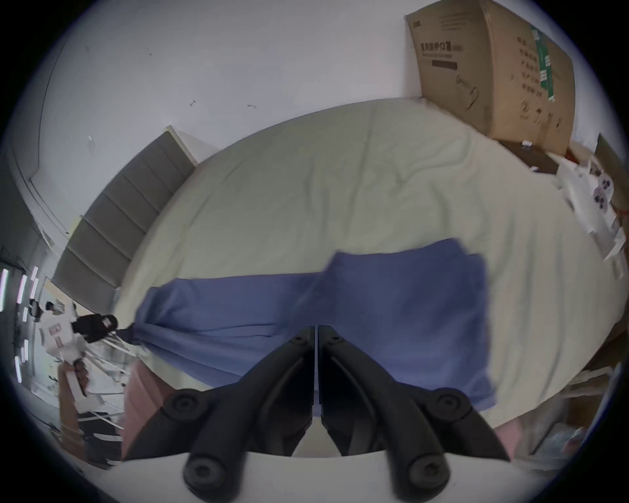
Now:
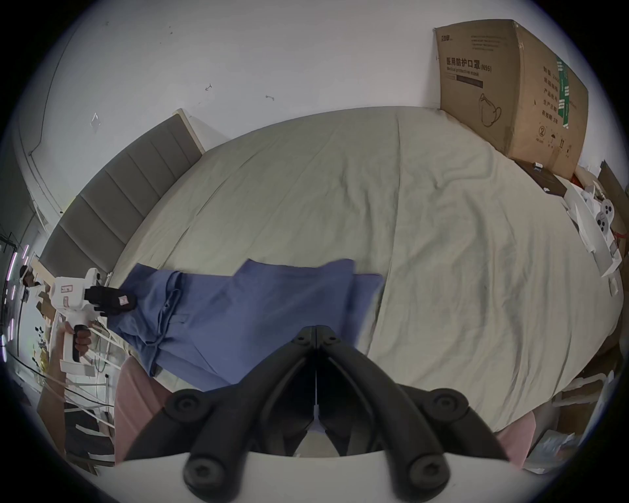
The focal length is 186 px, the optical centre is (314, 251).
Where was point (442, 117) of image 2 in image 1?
[421, 105]
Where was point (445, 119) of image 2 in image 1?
[424, 107]
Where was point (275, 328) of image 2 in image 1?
[239, 326]
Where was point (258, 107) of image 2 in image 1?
[242, 117]
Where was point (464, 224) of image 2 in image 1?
[425, 217]
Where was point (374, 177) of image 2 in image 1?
[337, 178]
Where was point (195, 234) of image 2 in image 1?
[185, 248]
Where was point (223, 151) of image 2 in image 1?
[212, 163]
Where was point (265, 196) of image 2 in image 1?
[241, 207]
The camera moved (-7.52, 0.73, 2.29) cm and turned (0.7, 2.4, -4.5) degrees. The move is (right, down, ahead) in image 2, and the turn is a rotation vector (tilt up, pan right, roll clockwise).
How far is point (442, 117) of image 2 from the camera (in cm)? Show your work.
Match in image 1: (421, 105)
Lens distortion: too large to triangulate
Depth by eye ≈ 54.1 cm
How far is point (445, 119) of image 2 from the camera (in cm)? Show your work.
Match in image 1: (424, 107)
Lens distortion: too large to triangulate
Depth by eye ≈ 52.1 cm
